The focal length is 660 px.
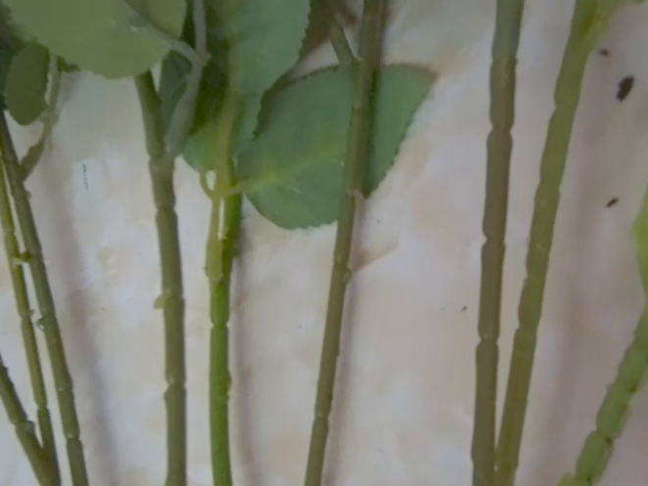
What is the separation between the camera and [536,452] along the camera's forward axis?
0.133 metres

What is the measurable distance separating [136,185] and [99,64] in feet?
0.218

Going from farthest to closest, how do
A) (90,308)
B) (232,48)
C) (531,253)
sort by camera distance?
(90,308)
(232,48)
(531,253)

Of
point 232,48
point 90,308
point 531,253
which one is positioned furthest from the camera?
point 90,308

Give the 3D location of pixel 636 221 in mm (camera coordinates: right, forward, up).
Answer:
(66, 130, 5)

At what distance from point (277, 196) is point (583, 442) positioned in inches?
3.75

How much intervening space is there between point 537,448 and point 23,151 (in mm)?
194

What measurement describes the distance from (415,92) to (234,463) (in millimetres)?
102

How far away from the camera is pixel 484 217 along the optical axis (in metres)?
0.148

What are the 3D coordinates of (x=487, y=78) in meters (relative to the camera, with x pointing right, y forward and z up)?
(0.040, 0.157, 0.036)

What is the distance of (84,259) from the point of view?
22.7 centimetres

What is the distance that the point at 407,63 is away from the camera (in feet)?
0.557

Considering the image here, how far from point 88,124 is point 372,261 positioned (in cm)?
11.5

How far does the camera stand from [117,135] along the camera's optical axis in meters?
0.228

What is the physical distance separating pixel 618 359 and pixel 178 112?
0.361 feet

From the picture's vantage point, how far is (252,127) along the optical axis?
0.566ft

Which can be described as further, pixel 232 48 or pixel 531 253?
pixel 232 48

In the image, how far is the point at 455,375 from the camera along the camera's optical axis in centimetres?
14.8

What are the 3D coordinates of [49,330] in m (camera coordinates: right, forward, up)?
(-0.076, 0.214, -0.026)

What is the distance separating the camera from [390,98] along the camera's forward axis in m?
0.168

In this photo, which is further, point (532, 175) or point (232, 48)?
point (232, 48)

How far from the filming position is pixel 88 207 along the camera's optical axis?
0.754 feet
